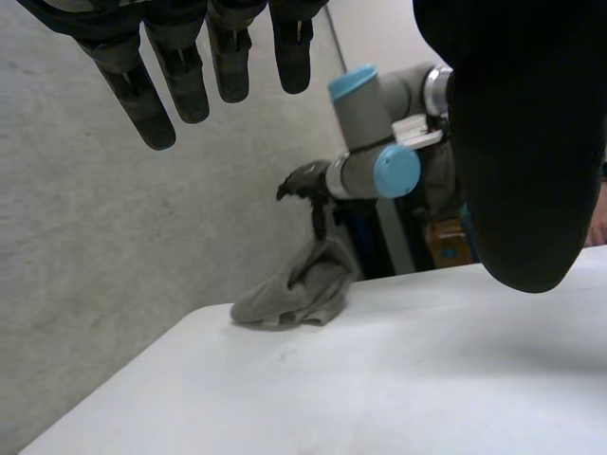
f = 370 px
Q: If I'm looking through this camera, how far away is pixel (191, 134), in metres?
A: About 1.074 m.
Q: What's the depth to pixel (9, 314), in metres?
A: About 0.599 m.
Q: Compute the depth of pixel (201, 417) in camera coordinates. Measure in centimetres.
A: About 49.0 cm.
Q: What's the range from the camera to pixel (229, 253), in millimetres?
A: About 1117 mm.
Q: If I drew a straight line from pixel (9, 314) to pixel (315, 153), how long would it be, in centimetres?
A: About 145.3 cm.
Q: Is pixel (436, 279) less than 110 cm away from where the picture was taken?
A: Yep.
